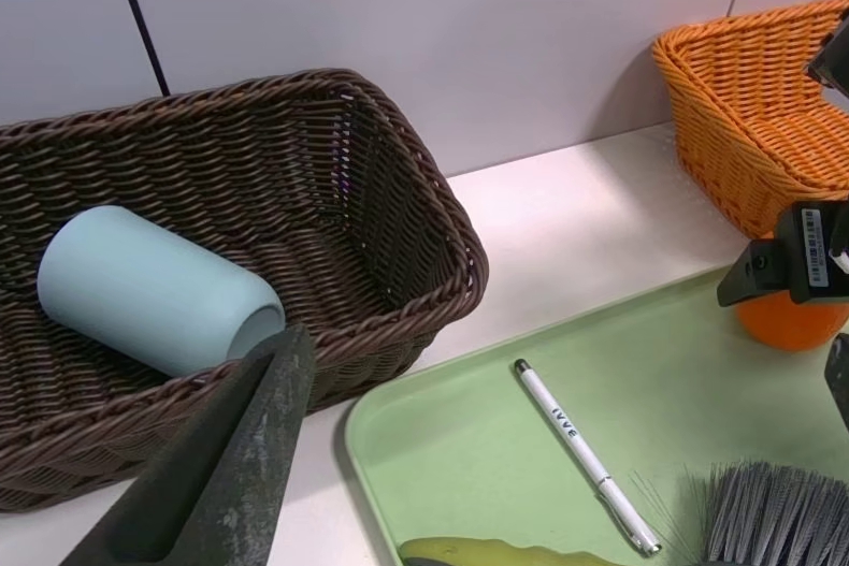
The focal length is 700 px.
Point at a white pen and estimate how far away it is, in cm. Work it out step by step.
Location: (588, 455)
Edges: (515, 364), (654, 554)
Apparent size = √((654 − 515)² + (554 − 364)²) = 235 px
Actual size ≈ 13.6 cm
Depth = focal length × actual size / apparent size = 700 × 13.6 / 235 = 40.5 cm
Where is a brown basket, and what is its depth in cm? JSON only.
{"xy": [386, 194], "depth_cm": 40.8}
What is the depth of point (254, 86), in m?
0.394
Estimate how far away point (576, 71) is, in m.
0.505
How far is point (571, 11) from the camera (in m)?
0.462
